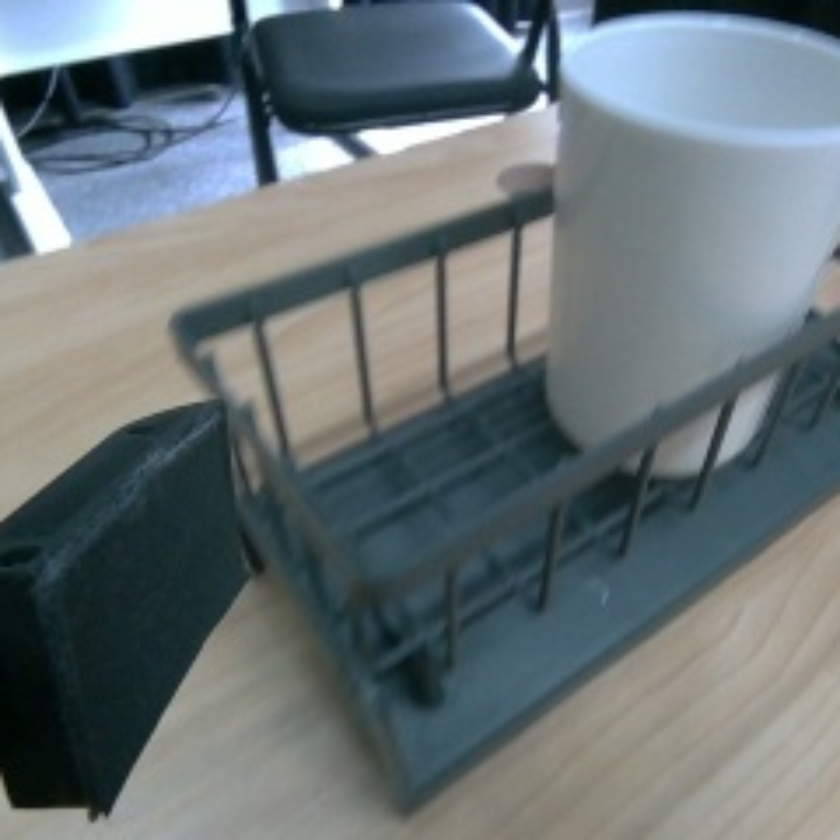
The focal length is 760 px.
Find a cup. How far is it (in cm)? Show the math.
Location: (698, 225)
Edge pixels: (556, 227), (835, 237)
Size in the image = sqrt((835 - 556)^2 + (237 - 227)^2) = 279 px
Actual size: about 6.4 cm
Distance = focal length * actual size / size in the image = 760 * 6.4 / 279 = 17.4 cm
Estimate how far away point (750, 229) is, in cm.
15.8
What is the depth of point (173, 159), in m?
1.761
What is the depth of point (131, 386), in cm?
31.3
